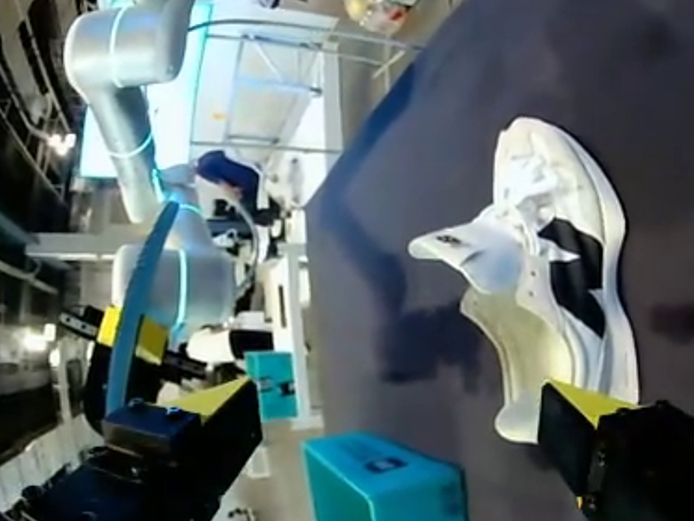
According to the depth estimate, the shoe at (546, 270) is 258mm from the camera.
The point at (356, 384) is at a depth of 833mm.
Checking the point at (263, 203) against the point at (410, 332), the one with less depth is the point at (410, 332).
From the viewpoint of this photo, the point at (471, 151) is 465mm away.
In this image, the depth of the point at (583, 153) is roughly 285mm.
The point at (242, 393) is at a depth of 102mm.
